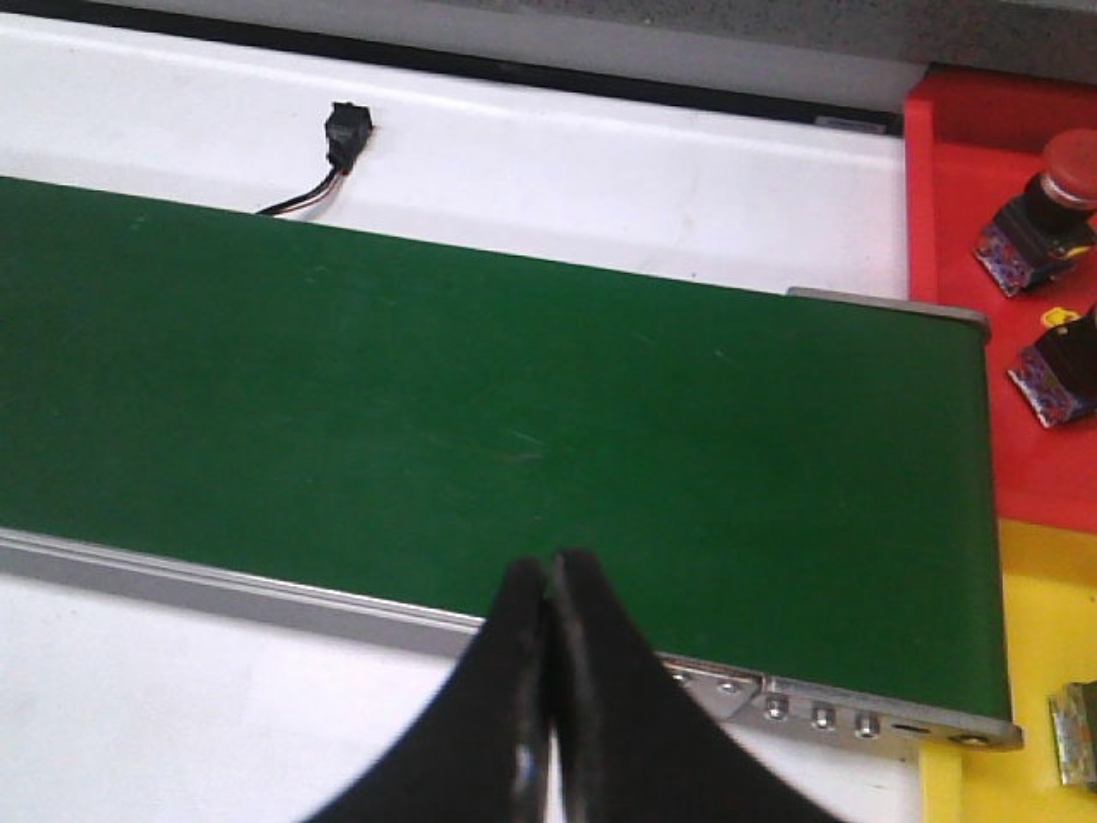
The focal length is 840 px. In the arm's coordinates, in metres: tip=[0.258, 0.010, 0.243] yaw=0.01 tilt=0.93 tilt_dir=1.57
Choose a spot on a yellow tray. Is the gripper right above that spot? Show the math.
Yellow tray: at (1049, 564)
Spot straight below the gripper: (560, 791)
Gap right in the picture ~ 0.198 m
Gap up in the picture ~ 0.088 m
Picture right, in the arm's axes = (cos(yaw), sin(yaw)) = (cos(0.01), sin(0.01)) = (1.000, 0.010)
Picture up, in the arm's axes = (-sin(yaw), cos(yaw)) = (-0.010, 1.000)
Move = gap right * picture right + gap up * picture up = 0.198 * (1.000, 0.010) + 0.088 * (-0.010, 1.000) = (0.197, 0.090) m
New position = tip + move = (0.258, 0.010) + (0.197, 0.090) = (0.455, 0.100) m
Distance to move = sqrt(0.197**2 + 0.090**2) = 0.217 m
Lined up (within 0.02 m)? 0.217 >= 0.02, so no
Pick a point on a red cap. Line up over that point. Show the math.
Red cap: at (1072, 150)
Spot straight below the gripper: (560, 791)
Gap right in the picture ~ 0.222 m
Gap up in the picture ~ 0.243 m
Picture right, in the arm's axes = (cos(yaw), sin(yaw)) = (cos(0.01), sin(0.01)) = (1.000, 0.010)
Picture up, in the arm's axes = (-sin(yaw), cos(yaw)) = (-0.010, 1.000)
Move = gap right * picture right + gap up * picture up = 0.222 * (1.000, 0.010) + 0.243 * (-0.010, 1.000) = (0.220, 0.245) m
New position = tip + move = (0.258, 0.010) + (0.220, 0.245) = (0.478, 0.255) m
Distance to move = sqrt(0.220**2 + 0.245**2) = 0.329 m
Lined up before the move (within 0.02 m)? 0.329 >= 0.02, so no
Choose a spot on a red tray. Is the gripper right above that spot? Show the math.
Red tray: at (981, 127)
Spot straight below the gripper: (560, 791)
Gap right in the picture ~ 0.231 m
Gap up in the picture ~ 0.324 m
Picture right, in the arm's axes = (cos(yaw), sin(yaw)) = (cos(0.01), sin(0.01)) = (1.000, 0.010)
Picture up, in the arm's axes = (-sin(yaw), cos(yaw)) = (-0.010, 1.000)
Move = gap right * picture right + gap up * picture up = 0.231 * (1.000, 0.010) + 0.324 * (-0.010, 1.000) = (0.228, 0.326) m
New position = tip + move = (0.258, 0.010) + (0.228, 0.326) = (0.486, 0.336) m
Distance to move = sqrt(0.228**2 + 0.326**2) = 0.398 m
Lined up (within 0.02 m)? 0.398 >= 0.02, so no
